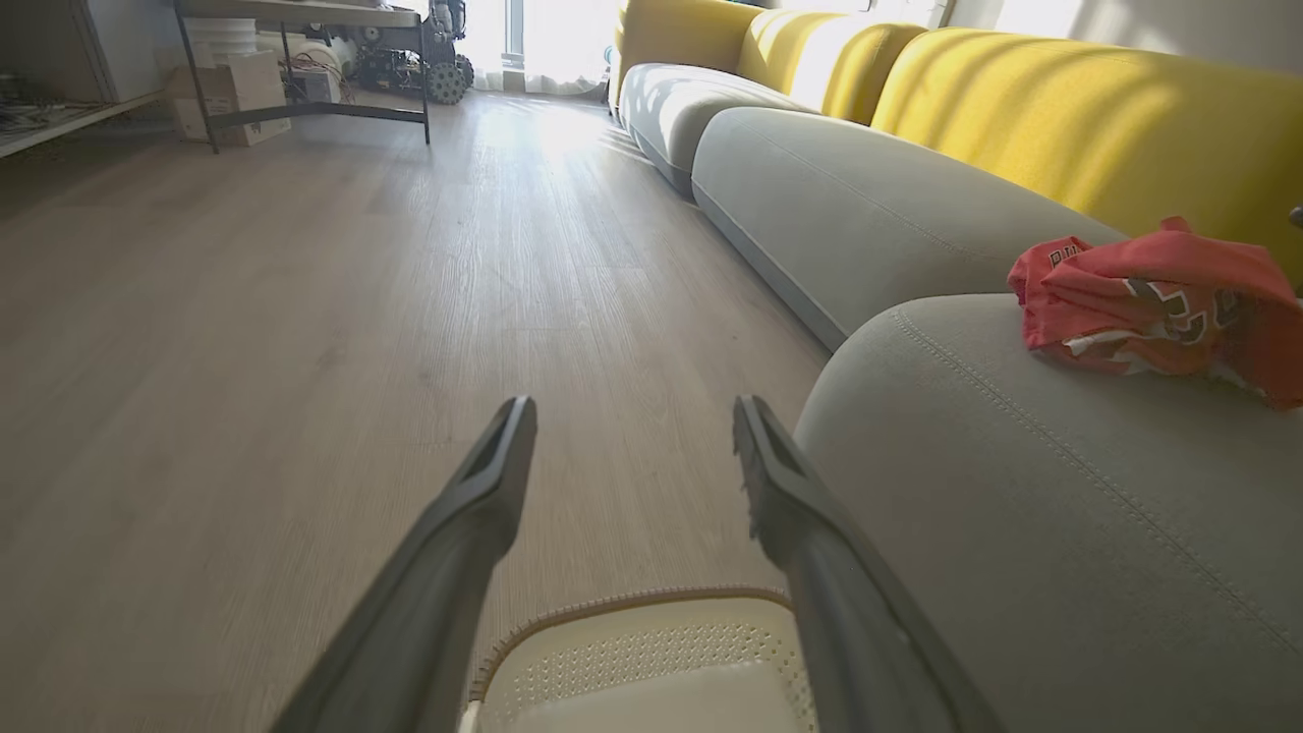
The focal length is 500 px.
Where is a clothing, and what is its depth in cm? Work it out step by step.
Location: (1149, 304)
Edge pixels: (1149, 371), (1180, 218)
Size in the image = √((1180 - 1149)² + (371 - 218)²) = 156 px
Real size ≈ 12.9 cm
Distance from the camera = focal length · real size / size in the image = 500 · 12.9 / 156 = 41.3 cm
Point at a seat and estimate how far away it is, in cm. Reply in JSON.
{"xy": [1017, 529], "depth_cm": 39.2}
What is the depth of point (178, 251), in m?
1.128
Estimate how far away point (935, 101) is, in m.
1.436
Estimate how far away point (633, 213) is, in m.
1.722
